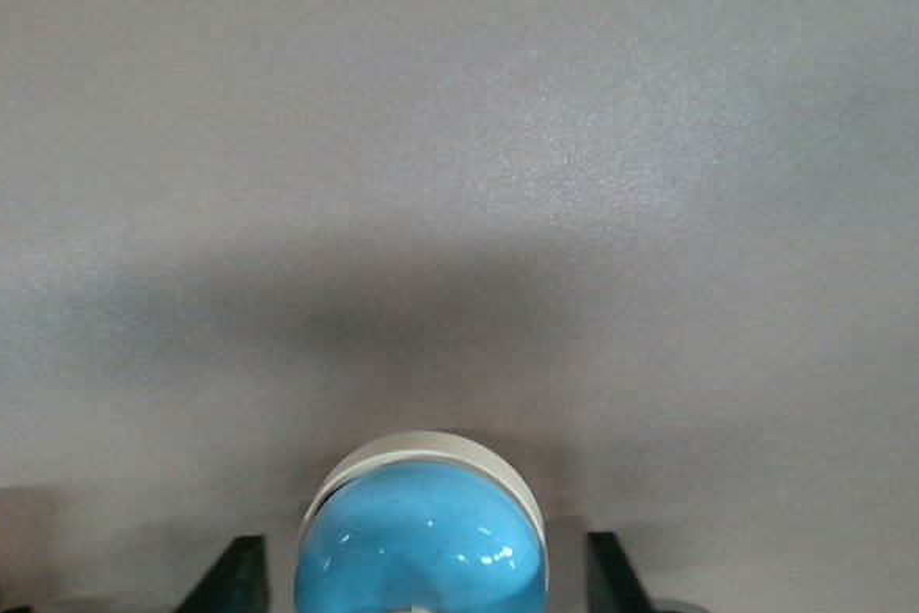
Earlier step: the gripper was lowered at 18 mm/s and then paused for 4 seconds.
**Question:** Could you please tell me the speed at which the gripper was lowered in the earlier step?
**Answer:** 18 mm/s

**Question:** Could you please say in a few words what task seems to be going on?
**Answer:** Positioning a gripper around an object

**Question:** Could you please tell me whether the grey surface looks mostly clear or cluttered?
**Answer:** The grey surface looks mostly clear.

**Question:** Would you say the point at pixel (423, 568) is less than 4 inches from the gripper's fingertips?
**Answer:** Yes

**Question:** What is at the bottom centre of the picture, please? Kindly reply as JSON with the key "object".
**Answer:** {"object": "glossy blue rounded object with a cream rim"}

